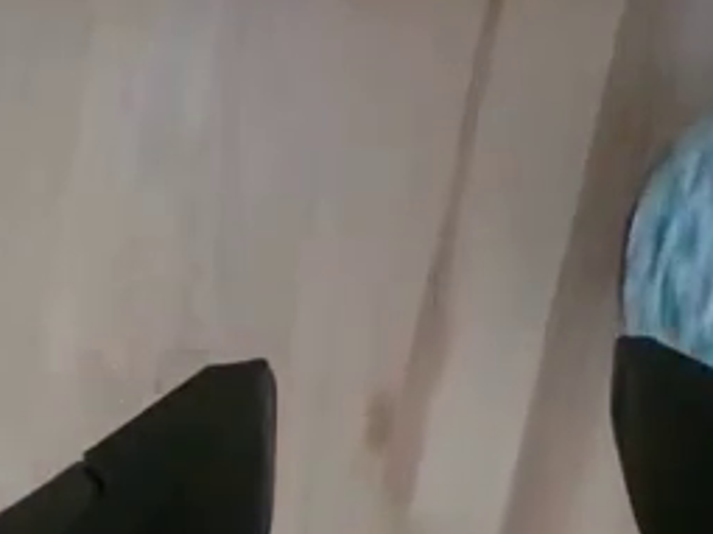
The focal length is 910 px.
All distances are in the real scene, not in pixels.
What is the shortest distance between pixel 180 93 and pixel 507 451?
187mm

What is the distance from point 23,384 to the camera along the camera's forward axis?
1.187ft

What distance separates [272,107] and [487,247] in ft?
0.318

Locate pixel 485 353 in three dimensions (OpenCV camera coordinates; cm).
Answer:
(5.0, 3.3, 35.2)

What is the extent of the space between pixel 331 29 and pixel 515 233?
103 millimetres

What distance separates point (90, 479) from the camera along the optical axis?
74mm

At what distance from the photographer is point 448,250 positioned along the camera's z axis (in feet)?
1.132

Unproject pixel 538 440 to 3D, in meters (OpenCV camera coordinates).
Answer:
(0.071, 0.067, 0.358)

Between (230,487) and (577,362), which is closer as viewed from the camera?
(230,487)

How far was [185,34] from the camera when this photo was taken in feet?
1.091

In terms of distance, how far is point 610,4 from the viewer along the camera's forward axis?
0.328 m

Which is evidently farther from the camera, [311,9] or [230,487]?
[311,9]

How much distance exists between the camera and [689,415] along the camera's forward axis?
8.6 cm

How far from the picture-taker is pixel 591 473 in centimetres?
36.0

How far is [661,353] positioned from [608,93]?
0.251m

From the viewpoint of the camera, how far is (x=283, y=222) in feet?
1.132

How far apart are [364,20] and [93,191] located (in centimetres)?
12.2

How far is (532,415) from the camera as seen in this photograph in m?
0.356

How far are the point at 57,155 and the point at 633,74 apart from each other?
0.219 meters

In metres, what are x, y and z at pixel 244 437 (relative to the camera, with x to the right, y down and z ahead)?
(-0.011, 0.017, 0.089)

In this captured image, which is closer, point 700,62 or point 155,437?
point 155,437
